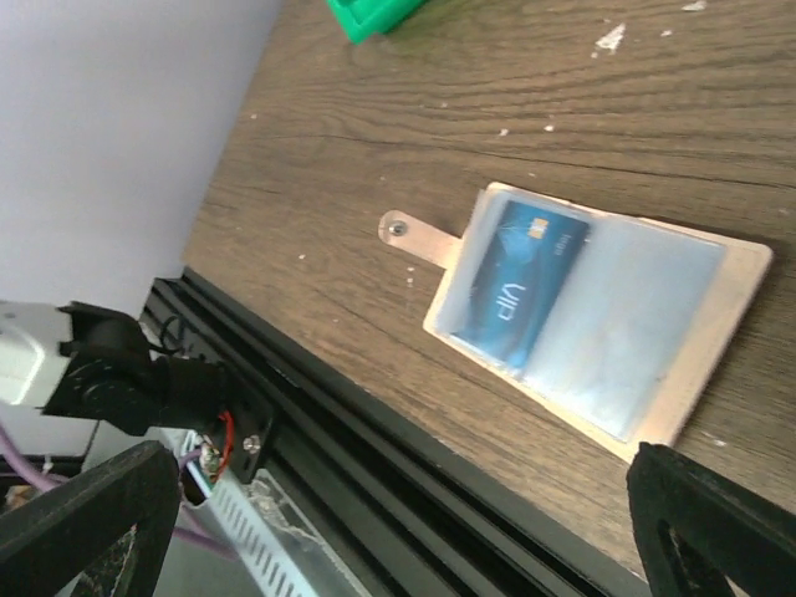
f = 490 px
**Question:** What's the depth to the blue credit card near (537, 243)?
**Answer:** Somewhere near 267 millimeters.

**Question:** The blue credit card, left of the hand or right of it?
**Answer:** Hmm, right.

